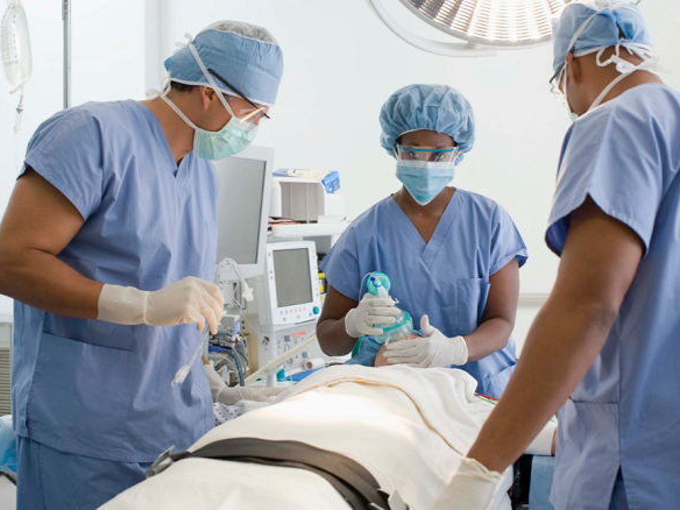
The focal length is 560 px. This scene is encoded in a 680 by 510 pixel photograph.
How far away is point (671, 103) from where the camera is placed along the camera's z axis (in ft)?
2.49

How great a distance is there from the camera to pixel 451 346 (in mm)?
1469

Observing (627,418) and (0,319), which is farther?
(0,319)

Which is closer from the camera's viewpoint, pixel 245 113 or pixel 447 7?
pixel 447 7

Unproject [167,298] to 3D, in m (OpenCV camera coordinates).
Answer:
(-0.34, 0.09, 1.12)

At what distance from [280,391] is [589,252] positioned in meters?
1.22

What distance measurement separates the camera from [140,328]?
1188mm

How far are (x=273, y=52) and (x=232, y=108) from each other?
17 centimetres

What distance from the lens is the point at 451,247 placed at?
1637mm

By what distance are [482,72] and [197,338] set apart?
2.72 metres

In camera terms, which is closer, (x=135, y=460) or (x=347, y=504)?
(x=347, y=504)

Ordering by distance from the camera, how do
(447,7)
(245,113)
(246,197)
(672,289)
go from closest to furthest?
(672,289) → (447,7) → (245,113) → (246,197)

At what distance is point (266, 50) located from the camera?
1.33m

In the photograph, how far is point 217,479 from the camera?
790 millimetres

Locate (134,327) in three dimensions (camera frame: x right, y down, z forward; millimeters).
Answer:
(-431, 153, 1181)

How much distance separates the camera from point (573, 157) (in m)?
0.78

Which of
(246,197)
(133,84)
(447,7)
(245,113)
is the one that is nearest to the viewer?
(447,7)

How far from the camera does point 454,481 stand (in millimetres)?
753

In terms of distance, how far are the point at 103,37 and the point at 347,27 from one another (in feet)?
4.84

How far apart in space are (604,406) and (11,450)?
131 cm

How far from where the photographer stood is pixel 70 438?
1124mm

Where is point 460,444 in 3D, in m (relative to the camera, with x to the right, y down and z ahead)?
(0.25, 0.39, 1.16)

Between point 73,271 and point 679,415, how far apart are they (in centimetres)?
103
